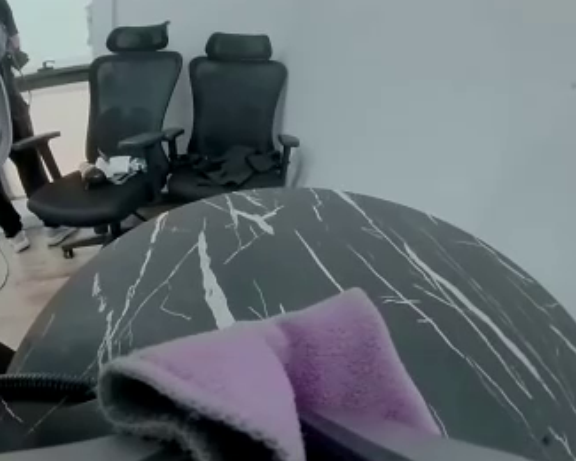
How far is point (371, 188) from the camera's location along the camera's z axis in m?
0.88

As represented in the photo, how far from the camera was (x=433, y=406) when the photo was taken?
19.6 cm

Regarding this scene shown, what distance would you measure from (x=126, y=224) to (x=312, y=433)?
1.44 metres

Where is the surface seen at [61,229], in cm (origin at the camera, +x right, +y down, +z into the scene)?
(-132.0, -5.3, 128.8)

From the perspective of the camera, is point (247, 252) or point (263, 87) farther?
point (263, 87)

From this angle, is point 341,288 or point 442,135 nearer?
point 341,288

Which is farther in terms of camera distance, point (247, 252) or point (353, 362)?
point (247, 252)

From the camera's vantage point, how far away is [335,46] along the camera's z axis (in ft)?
3.31

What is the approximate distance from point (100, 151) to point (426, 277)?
1450mm

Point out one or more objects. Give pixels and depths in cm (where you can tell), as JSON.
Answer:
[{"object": "purple cloth", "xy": [341, 348], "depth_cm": 10.6}, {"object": "coiled cord", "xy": [34, 385]}]

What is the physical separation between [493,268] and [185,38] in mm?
1688

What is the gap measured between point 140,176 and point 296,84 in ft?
2.91

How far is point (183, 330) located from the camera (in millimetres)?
229

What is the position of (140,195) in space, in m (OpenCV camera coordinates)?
(-0.611, -0.160, 1.044)

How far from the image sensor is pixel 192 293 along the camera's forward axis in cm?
27.1

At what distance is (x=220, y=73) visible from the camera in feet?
4.29

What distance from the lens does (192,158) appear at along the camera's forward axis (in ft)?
4.19

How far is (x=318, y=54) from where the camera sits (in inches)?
44.43
